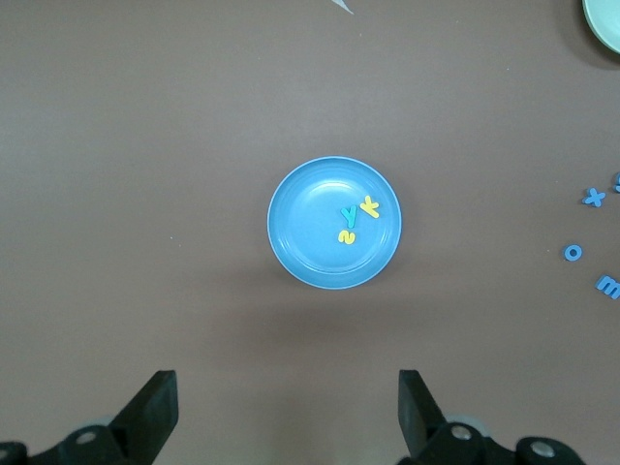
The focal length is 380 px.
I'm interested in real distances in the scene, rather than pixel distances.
The direct distance between the spot at x=149, y=289 and the spot at x=222, y=250 works out to 13.9 cm.
Looking through the camera, the spot at x=222, y=250 is about 59.4 cm away.
The depth of the spot at x=159, y=199 is 58.5 cm.
